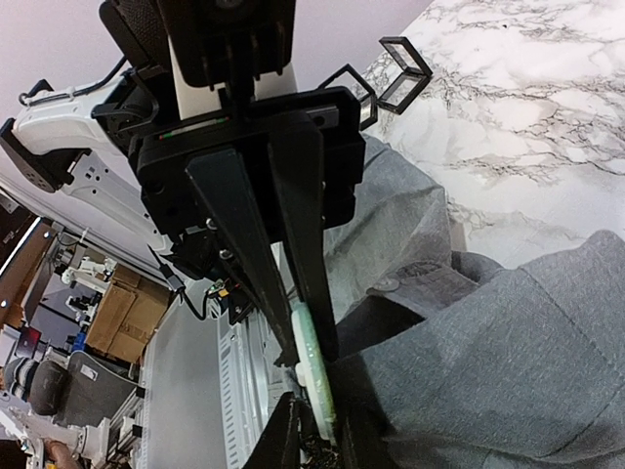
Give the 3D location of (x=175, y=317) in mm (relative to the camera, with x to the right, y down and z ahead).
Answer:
(-350, 210, 774)

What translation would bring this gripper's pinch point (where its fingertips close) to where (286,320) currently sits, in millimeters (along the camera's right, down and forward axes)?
(-9, -27, 3)

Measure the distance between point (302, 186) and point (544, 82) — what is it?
315 mm

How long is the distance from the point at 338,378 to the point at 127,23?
0.194 meters

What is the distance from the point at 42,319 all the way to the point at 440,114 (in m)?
4.413

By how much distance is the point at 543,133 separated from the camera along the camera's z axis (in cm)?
24.3

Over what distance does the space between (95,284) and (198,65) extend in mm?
1414

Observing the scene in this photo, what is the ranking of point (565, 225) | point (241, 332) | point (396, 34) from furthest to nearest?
1. point (396, 34)
2. point (241, 332)
3. point (565, 225)

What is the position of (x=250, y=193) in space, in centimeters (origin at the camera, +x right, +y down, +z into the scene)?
(-2.1, -1.3, 10.8)

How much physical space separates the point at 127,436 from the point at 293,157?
0.858 metres

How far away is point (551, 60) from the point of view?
26.3cm

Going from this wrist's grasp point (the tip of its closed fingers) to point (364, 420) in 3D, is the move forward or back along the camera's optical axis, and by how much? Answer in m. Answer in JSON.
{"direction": "back", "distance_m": 0.019}

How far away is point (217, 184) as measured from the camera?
108 mm

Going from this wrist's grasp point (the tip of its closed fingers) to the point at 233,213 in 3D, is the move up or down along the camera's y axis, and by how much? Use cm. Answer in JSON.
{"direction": "up", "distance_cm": 5.9}

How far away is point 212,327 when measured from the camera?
1.902 ft

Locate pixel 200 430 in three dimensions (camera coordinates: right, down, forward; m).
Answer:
(-0.180, 0.312, 0.445)

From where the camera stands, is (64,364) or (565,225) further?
(64,364)

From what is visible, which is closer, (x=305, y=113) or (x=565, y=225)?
(x=305, y=113)

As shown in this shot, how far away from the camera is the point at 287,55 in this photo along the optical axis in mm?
92

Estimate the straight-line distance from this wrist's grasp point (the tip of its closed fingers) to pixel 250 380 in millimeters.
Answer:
364

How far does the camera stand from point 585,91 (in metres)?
0.218

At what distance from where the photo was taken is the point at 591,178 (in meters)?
0.192

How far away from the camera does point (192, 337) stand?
2.055ft

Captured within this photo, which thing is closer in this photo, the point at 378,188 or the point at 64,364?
the point at 378,188

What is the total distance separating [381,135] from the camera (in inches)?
17.41

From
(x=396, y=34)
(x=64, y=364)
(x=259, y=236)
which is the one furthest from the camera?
(x=64, y=364)

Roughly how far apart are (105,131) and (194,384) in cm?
46.7
